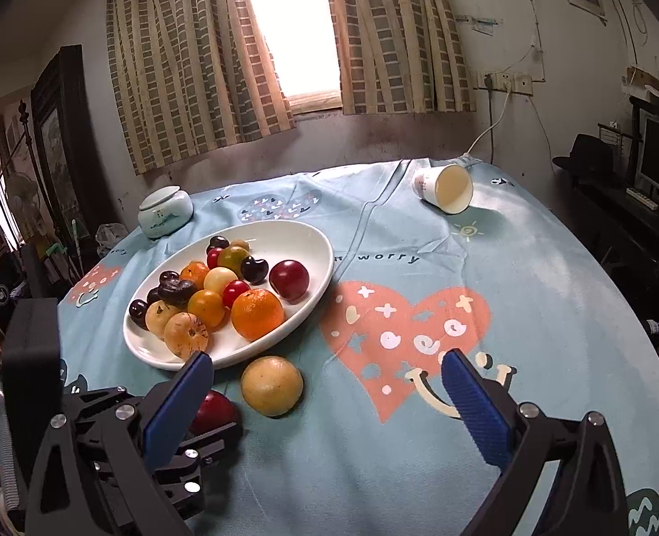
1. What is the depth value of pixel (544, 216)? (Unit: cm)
30.9cm
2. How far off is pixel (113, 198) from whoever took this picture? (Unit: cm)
129.3cm
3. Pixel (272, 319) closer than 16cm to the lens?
No
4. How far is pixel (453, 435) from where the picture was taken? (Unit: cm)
14.0cm
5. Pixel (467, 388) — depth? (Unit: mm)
85mm
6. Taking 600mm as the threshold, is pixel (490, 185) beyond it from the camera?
No
